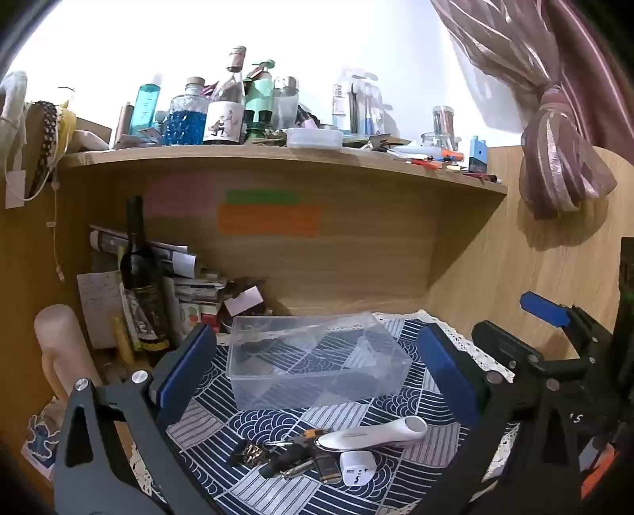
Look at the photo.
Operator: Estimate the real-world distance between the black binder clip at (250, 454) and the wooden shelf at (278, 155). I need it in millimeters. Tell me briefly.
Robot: About 343 millimetres apart.
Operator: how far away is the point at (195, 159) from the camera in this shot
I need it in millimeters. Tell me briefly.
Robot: Close to 258 millimetres.
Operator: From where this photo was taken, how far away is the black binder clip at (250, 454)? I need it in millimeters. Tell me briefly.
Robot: I'd estimate 199 millimetres.
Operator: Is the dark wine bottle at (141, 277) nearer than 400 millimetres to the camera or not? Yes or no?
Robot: yes
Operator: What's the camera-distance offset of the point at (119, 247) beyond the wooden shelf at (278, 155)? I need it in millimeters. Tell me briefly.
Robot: 44 millimetres.
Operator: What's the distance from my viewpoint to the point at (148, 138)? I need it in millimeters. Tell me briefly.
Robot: 248 millimetres.
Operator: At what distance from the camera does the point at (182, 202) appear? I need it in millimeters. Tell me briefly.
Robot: That's 438 millimetres.
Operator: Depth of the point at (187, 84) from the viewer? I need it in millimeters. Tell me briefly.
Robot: I'd estimate 249 millimetres.
